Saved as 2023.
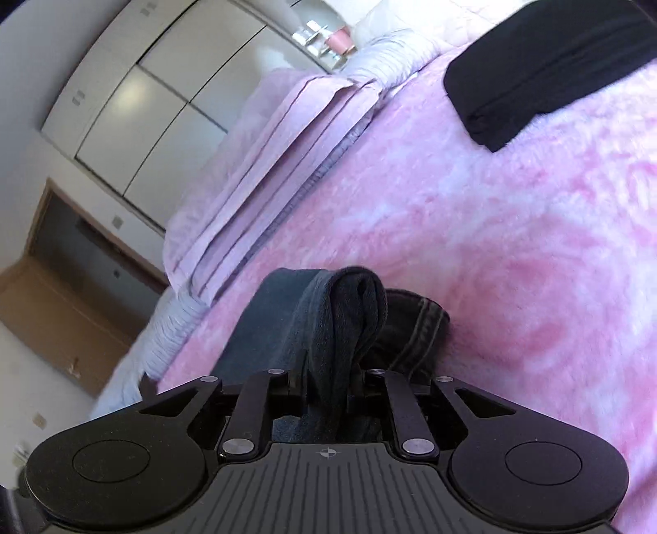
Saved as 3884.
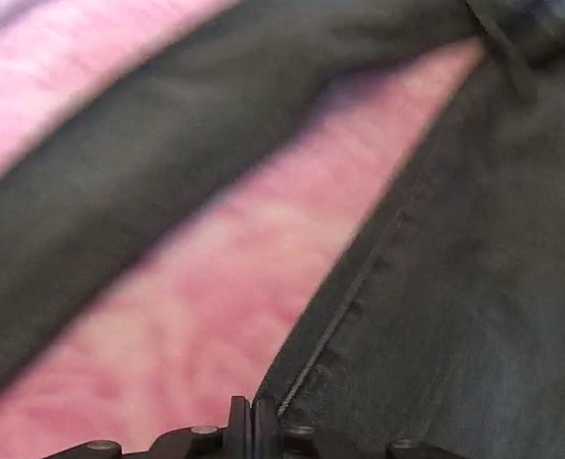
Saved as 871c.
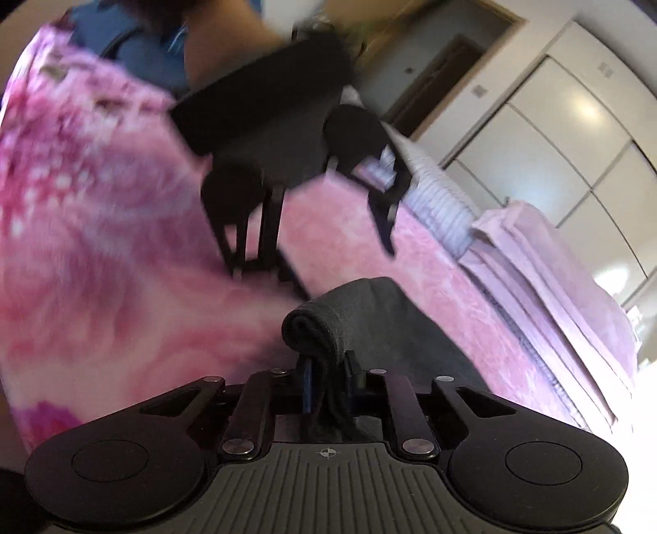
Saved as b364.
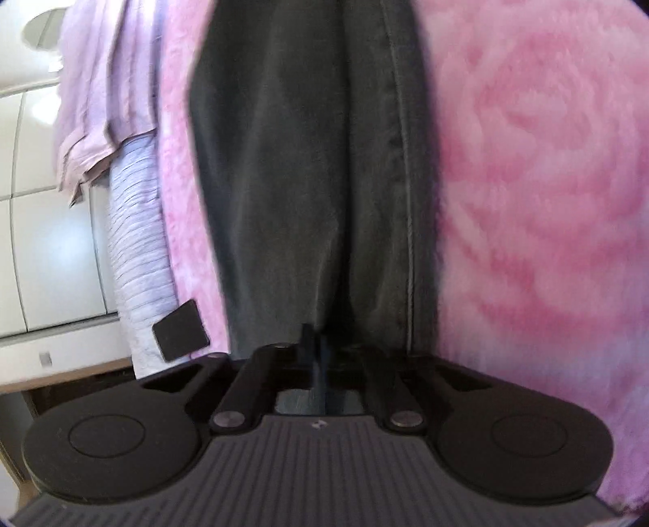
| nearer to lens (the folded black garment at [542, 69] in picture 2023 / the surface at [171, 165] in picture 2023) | the folded black garment at [542, 69] in picture 2023 |
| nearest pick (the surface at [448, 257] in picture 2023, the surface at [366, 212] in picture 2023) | the surface at [448, 257] in picture 2023 |
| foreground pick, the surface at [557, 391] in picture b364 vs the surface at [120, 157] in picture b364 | the surface at [557, 391] in picture b364 |
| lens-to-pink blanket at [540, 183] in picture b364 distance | 61 millimeters |
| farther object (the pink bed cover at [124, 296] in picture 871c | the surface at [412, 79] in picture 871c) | the surface at [412, 79] in picture 871c |
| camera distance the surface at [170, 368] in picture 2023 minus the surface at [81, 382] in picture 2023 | -681 millimeters |
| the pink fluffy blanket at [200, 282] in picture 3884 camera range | 217 millimeters |
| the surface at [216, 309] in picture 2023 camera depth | 787 millimeters |
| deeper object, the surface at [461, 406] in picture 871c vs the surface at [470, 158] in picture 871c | the surface at [470, 158] in picture 871c |
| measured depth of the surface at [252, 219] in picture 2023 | 699 millimeters |
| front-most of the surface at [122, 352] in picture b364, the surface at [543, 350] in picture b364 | the surface at [543, 350] in picture b364 |
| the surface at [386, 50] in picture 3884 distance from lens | 323 millimeters |
